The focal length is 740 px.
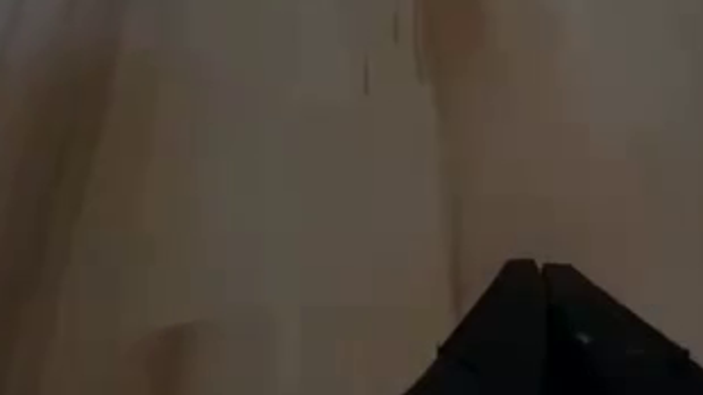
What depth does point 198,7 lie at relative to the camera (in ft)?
0.91

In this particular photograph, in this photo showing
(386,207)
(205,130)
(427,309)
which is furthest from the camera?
(205,130)

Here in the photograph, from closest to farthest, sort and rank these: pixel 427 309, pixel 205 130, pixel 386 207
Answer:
1. pixel 427 309
2. pixel 386 207
3. pixel 205 130

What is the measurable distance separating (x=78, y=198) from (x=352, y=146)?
88 mm

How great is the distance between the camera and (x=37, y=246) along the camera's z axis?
9.44 inches

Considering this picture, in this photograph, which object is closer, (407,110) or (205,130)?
(407,110)

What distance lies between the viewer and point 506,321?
8.3 centimetres

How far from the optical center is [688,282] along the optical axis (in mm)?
165

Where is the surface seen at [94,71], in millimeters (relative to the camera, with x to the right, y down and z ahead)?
(-88, -44, 275)

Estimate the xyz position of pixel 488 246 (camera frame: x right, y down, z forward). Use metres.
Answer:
(0.036, 0.013, 0.188)

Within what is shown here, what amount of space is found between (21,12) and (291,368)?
19.8cm

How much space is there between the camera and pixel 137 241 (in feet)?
0.75

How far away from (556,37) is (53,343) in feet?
0.55

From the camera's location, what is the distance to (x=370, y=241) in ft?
0.66

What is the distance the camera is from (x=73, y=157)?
10.05 inches

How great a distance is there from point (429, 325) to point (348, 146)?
0.06 meters

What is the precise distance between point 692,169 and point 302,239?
0.11 meters

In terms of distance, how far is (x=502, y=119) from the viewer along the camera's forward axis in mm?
207

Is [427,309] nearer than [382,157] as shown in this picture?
Yes

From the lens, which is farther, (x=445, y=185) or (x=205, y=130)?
(x=205, y=130)

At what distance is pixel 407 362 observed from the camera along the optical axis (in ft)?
0.59

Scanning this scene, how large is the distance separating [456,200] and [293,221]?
0.154 feet

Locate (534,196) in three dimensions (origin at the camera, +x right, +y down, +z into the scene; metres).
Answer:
(0.049, 0.000, 0.191)
